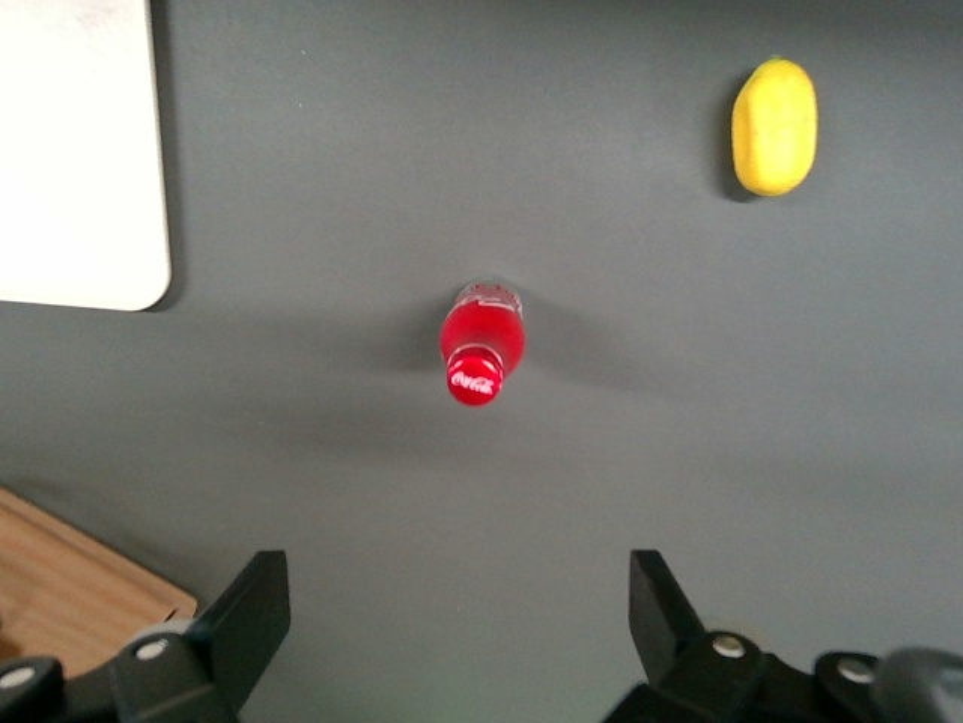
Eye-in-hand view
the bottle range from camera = 309 millimeters
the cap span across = 27 millimeters
